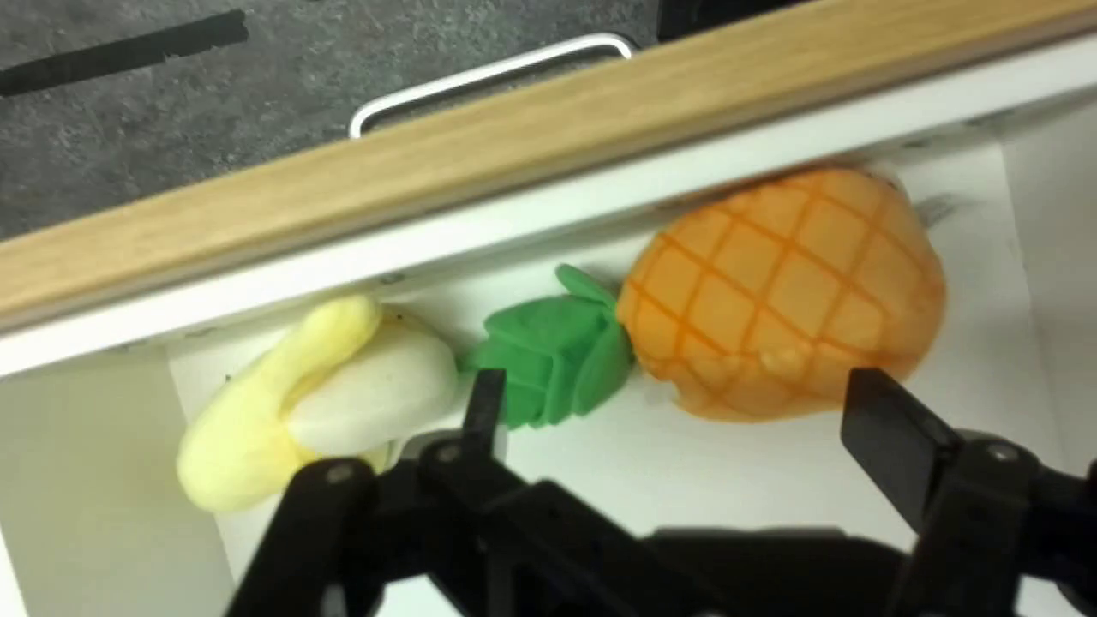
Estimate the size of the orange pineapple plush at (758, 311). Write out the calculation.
Physical span ≈ 9.3 cm
Endpoints: (642, 365), (925, 236)
Span in the image = sqrt((925 - 642)^2 + (365 - 236)^2) = 311 px
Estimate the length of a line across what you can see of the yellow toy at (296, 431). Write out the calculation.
Physical span ≈ 11.3 cm
Endpoints: (205, 509), (421, 327)
Span in the image = sqrt((421 - 205)^2 + (509 - 327)^2) = 282 px
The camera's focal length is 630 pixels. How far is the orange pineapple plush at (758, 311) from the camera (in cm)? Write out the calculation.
Distance from the camera = focal length * physical span / span in the image = 630 * 9.3 / 311 = 18.8 cm
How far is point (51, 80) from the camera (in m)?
1.034
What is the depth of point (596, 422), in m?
0.277
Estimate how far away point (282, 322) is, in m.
0.285
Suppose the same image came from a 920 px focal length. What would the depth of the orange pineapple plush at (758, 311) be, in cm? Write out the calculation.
Distance from the camera = focal length * physical span / span in the image = 920 * 9.3 / 311 = 27.5 cm
